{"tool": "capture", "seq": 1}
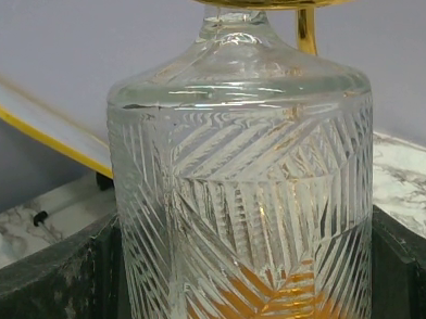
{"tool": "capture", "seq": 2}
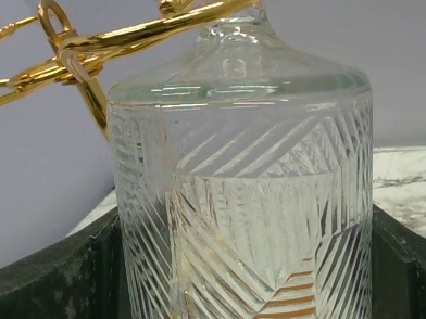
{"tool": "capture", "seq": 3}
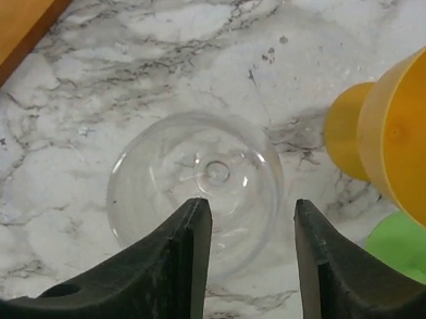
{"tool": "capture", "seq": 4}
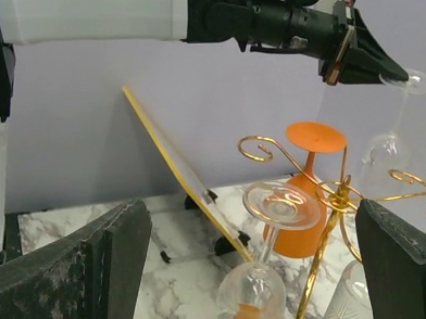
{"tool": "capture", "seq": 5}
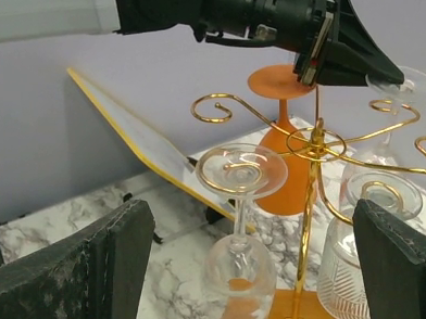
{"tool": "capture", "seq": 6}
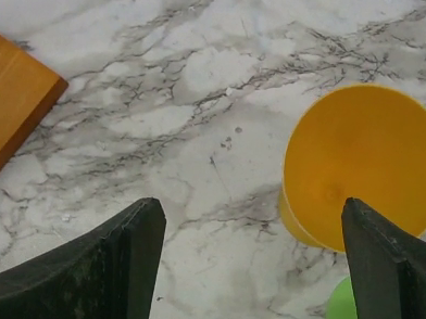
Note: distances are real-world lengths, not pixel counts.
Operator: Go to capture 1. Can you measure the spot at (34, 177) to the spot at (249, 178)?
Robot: 66.4 centimeters
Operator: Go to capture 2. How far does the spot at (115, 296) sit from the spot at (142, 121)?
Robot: 5.3 centimeters
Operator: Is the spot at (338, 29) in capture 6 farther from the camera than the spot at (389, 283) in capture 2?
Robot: Yes
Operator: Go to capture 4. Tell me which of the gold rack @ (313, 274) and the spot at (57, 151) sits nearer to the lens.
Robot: The gold rack @ (313, 274)
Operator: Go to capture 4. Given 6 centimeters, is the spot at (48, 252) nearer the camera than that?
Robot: No
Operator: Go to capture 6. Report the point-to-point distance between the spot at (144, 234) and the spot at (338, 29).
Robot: 32.4 centimeters
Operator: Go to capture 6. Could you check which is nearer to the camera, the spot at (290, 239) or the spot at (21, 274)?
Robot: The spot at (21, 274)
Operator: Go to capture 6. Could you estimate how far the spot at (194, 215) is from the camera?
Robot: 36.6 centimeters
